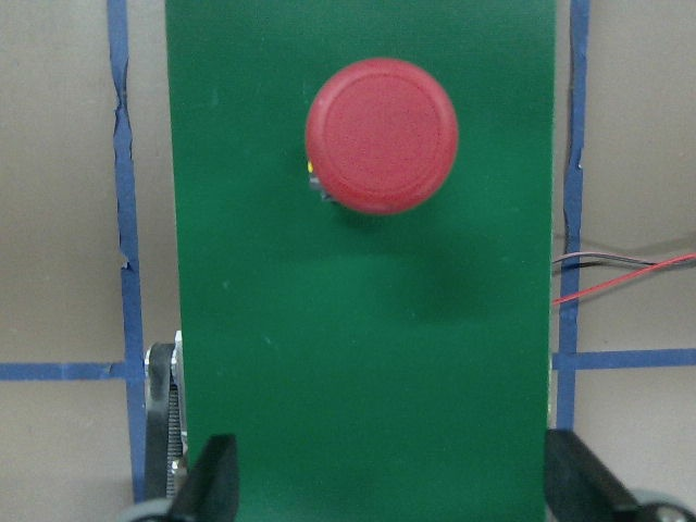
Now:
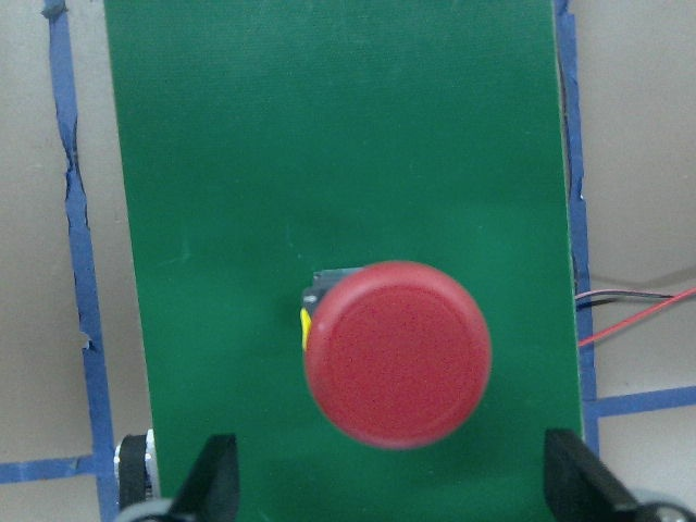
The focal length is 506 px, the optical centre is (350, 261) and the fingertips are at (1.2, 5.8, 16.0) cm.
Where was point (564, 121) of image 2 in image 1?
[570, 92]
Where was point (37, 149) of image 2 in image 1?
[91, 87]
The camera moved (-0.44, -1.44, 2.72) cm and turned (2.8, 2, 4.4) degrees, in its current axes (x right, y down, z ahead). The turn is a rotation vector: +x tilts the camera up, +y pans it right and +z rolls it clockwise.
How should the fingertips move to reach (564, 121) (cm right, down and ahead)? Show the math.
Match in image 1: (570, 92)
Lens distortion: small
Corrected for the turn = (570, 92) rotated by (-2.8, -2, -4.4) degrees = (534, 106)
Shift in x = 534 − 564 = -30 px
Pixels from centre = 534 − 350 = 184 px
Depth = (focal length × move right − pixels from centre × move ahead) ÷ shift = (506 × (-0.44) − 184 × 2.72) ÷ (-30) = (-222.64 − 500.48) ÷ (-30) = -723.12 ÷ (-30) = 24.1 cm
Right of the camera = (x − centre x) × depth ÷ focal length = (564 − 350) × 24.1 ÷ 506 = 10.2 cm
Down from the camera = (y − centre y) × depth ÷ focal length = (121 − 261) × 24.1 ÷ 506 = -6.7 cm
From the fingertips = (right, down, depth) − fingertips = (10.2, -6.7, 24.1) − (1.2, 5.8, 16.0) = (9.0, -12.5, 8.1) cm
Between the fingers? no
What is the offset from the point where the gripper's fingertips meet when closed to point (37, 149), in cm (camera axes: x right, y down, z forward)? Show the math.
Match in image 1: (91, 87)
Lens distortion: small
Corrected for the turn = (91, 87) rotated by (-2.8, -2, -4.4) degrees = (61, 132)
Shift in x = 61 − 37 = 24 px
Pixels from centre = 61 − 350 = -289 px
Depth = (focal length × move right − pixels from centre × move ahead) ÷ shift = (506 × (-0.44) − (-289) × 2.72) ÷ 24 = (-222.64 − (-786.08)) ÷ 24 = 563.44 ÷ 24 = 23.5 cm
Right of the camera = (x − centre x) × depth ÷ focal length = (37 − 350) × 23.5 ÷ 506 = -14.5 cm
Down from the camera = (y − centre y) × depth ÷ focal length = (149 − 261) × 23.5 ÷ 506 = -5.2 cm
From the fingertips = (right, down, depth) − fingertips = (-14.5, -5.2, 23.5) − (1.2, 5.8, 16.0) = (-15.7, -11.0, 7.5) cm
Between the fingers? no
